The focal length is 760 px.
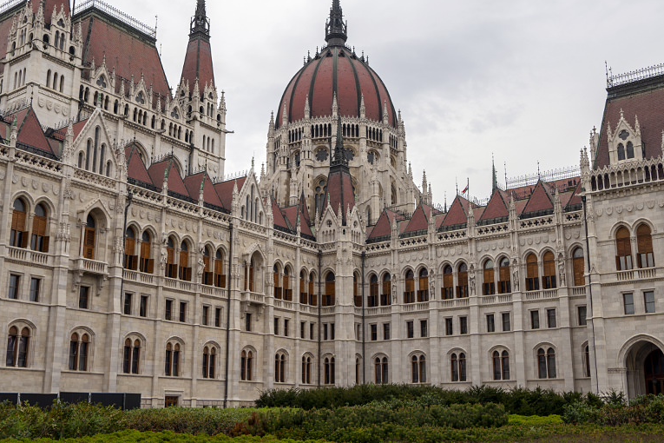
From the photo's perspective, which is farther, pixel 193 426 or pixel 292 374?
pixel 292 374

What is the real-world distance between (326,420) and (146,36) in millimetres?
50865

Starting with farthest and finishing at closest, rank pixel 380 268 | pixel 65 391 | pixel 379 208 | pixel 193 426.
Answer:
pixel 379 208, pixel 380 268, pixel 65 391, pixel 193 426

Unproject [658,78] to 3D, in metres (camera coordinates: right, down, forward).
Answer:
(22.94, -10.04, 52.77)

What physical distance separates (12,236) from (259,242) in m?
19.8

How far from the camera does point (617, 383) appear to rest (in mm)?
47317

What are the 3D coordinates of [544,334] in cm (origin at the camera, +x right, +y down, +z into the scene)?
(1485, 789, 5336)

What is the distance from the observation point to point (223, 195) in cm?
5715

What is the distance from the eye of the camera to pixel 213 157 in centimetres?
7067

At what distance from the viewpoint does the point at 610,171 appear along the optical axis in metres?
50.3

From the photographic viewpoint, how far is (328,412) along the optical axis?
3003cm

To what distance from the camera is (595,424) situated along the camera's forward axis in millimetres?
26825

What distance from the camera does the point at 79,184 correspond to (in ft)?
147

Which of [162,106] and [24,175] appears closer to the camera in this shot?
[24,175]

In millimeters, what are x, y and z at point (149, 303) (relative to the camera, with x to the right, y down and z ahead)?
(-11425, 5119, 47946)

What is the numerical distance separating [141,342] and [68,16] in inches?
1040

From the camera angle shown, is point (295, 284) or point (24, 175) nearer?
point (24, 175)

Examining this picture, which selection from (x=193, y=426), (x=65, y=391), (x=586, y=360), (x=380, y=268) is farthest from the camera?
(x=380, y=268)

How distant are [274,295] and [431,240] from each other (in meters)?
13.1

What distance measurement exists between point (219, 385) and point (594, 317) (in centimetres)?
2499

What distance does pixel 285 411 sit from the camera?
104 ft

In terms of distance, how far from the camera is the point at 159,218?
162 feet

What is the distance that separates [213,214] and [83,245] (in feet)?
35.8
